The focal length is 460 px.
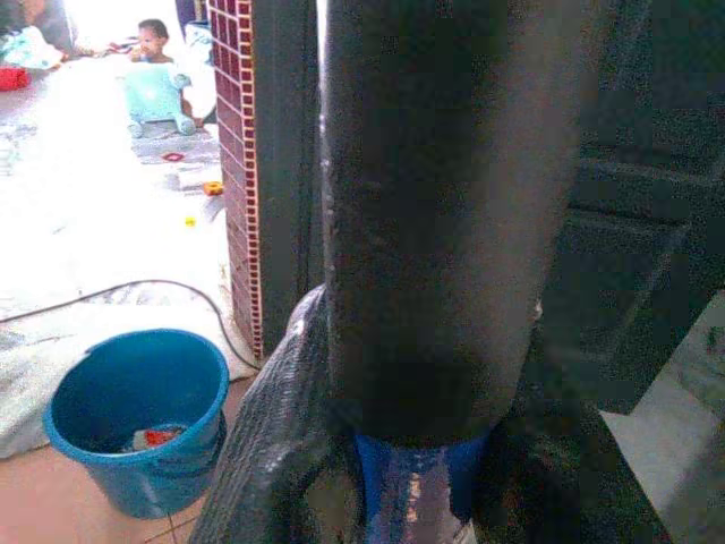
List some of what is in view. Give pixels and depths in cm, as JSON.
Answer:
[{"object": "bucket", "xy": [135, 414], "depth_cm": 88.9}, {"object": "blue broom handle", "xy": [414, 493], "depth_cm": 6.6}]

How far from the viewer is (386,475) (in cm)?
6.4

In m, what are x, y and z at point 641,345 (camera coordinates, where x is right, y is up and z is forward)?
(0.573, -0.164, 0.941)

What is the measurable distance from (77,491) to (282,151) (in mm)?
720

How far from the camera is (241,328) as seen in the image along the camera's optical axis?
1.17 m

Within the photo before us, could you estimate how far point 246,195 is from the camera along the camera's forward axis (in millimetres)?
838

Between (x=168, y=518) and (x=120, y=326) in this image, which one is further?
(x=120, y=326)

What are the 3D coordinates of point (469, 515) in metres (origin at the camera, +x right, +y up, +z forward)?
(0.019, -0.043, 0.080)

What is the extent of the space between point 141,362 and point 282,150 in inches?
18.37

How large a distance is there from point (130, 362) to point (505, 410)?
90.6cm

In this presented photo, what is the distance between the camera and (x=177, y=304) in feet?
4.14

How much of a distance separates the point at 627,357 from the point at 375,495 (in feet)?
3.49

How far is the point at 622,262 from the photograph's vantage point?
0.86 m

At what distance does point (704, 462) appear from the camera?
952 millimetres

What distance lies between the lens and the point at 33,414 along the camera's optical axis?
950mm

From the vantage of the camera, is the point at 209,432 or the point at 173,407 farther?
the point at 173,407

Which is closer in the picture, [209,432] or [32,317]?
[209,432]

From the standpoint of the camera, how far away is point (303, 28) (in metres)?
0.68
